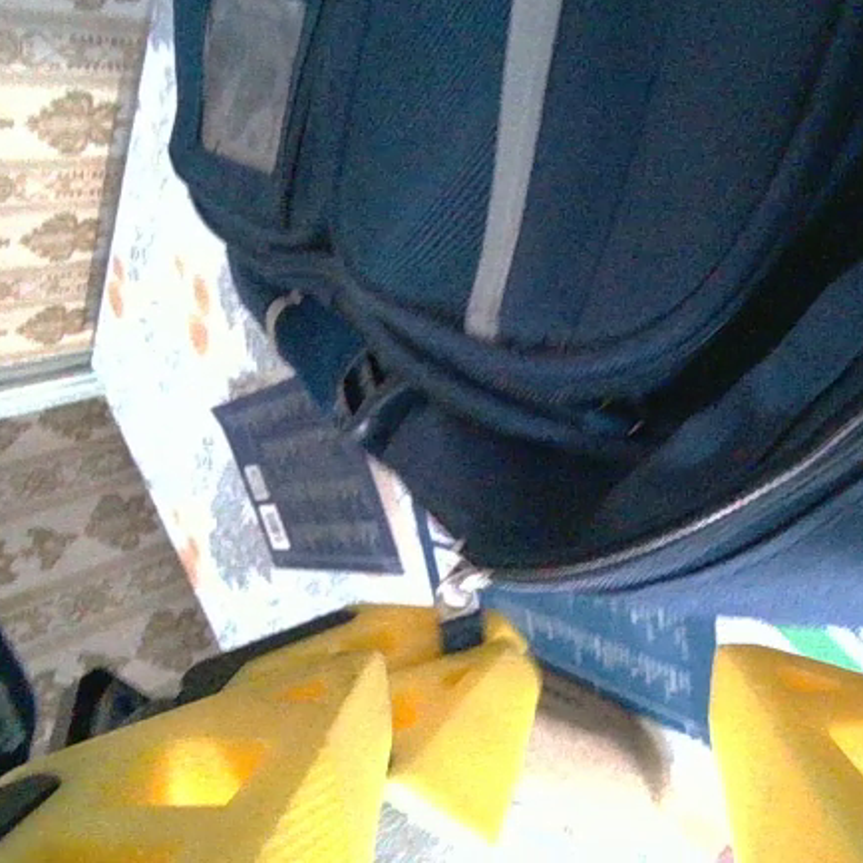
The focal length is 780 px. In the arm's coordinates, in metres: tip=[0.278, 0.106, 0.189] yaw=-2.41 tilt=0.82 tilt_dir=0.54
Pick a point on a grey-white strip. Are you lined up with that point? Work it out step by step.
Grey-white strip: at (523, 122)
Where the gripper would land, going straight down: (820, 505)
Error right in the image ≈ -0.074 m
Error up in the image ≈ 0.066 m
Image right, in the arm's axes = (cos(yaw), sin(yaw)) = (cos(-2.41), sin(-2.41)) = (-0.744, -0.668)
Image up, in the arm's axes = (-sin(yaw), cos(yaw)) = (0.668, -0.744)
Move = error right · image right + error up · image up = -0.074 · (-0.744, -0.668) + 0.066 · (0.668, -0.744) = (0.099, 0.000) m
Target = tip + move = (0.278, 0.106) + (0.099, 0.000) = (0.377, 0.106) m
Length of the move = √(0.099² + 0.000²) = 0.099 m
Lined up (within 0.02 m)? 0.099 ≥ 0.02, so no
